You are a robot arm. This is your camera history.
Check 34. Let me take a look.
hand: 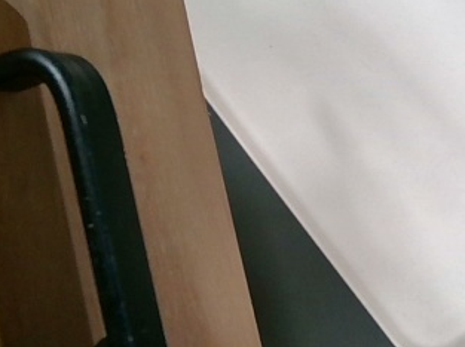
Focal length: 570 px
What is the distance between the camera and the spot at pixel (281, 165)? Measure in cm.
41.2 centimetres
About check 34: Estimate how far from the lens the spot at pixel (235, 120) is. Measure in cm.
42.7 centimetres
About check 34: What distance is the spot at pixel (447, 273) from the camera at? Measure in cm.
35.7 centimetres
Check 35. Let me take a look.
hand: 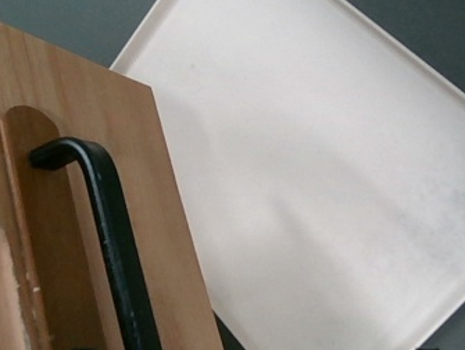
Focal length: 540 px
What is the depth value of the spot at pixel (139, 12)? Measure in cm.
53.8 centimetres
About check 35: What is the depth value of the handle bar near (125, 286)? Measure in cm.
17.3 centimetres
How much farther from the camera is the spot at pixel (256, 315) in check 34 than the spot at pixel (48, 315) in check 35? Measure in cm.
27.0 centimetres
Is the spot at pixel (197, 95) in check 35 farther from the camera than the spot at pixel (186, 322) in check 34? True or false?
true
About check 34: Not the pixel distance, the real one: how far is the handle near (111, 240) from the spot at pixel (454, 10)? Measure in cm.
28.6 centimetres
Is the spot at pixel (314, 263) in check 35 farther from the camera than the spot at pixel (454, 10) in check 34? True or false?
true
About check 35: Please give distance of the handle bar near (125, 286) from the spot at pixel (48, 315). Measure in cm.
2.5 centimetres
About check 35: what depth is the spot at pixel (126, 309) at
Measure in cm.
17.0 centimetres
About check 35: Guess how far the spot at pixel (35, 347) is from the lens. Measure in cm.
16.3 centimetres
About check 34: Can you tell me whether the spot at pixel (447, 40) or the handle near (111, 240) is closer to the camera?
the handle near (111, 240)
